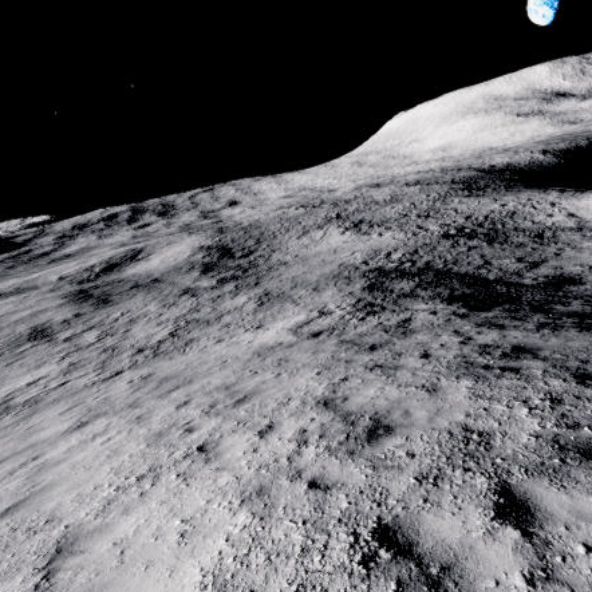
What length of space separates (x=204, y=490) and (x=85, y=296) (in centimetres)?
4583

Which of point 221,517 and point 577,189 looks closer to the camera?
point 221,517

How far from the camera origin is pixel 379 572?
339 cm

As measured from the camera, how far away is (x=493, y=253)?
1210 inches

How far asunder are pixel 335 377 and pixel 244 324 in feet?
45.3

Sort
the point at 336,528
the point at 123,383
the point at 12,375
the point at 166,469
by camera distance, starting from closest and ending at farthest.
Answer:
the point at 336,528 → the point at 166,469 → the point at 123,383 → the point at 12,375

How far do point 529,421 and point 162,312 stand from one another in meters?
29.4

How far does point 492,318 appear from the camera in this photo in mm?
12976

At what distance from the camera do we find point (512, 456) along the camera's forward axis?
4.51 m

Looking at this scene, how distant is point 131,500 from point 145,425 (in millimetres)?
3811

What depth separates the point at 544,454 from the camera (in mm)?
4399

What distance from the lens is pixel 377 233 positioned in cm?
4951

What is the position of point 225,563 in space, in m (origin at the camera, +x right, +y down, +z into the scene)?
(-0.61, 2.32, 4.10)

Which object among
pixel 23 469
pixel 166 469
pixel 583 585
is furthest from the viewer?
pixel 23 469

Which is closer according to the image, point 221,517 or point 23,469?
point 221,517

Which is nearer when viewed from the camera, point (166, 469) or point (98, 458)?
point (166, 469)

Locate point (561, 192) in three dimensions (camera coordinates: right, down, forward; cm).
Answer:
(3234, -1272, 5007)

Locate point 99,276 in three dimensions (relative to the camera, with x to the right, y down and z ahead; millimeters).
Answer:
(-28550, -3158, 63409)

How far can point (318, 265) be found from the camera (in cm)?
3883

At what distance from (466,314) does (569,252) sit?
18.1 meters

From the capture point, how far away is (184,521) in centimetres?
506

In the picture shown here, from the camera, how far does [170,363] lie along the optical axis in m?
17.5

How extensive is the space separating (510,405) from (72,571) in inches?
212
